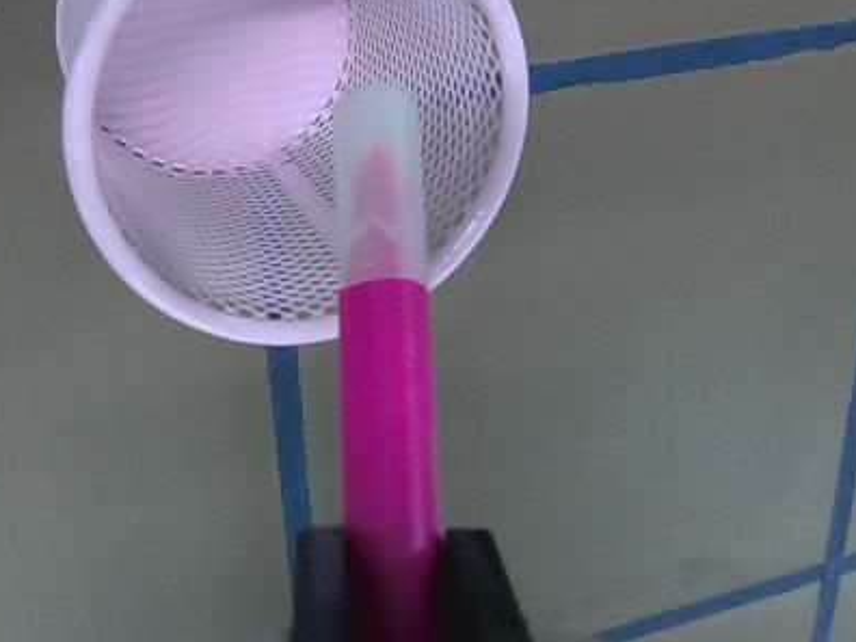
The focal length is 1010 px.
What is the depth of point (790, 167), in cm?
35.5
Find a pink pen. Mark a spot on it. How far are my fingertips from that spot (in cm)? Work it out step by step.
Where the fingertips would meet: pixel (394, 591), depth: about 16.0 cm
Pink pen: pixel (385, 303), depth: about 16.1 cm
Forward = object depth - fingertip depth = 16.1 - 16.0 = 0.1 cm
Right of the fingertips: about -0.1 cm
Down from the fingertips: about -4.6 cm
Straight-line distance = sqrt(forward^2 + right^2 + down^2) = sqrt(0.1^2 + (-0.1)^2 + (-4.6)^2) = 4.6 cm
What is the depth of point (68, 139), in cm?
17.7
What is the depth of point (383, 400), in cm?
15.5
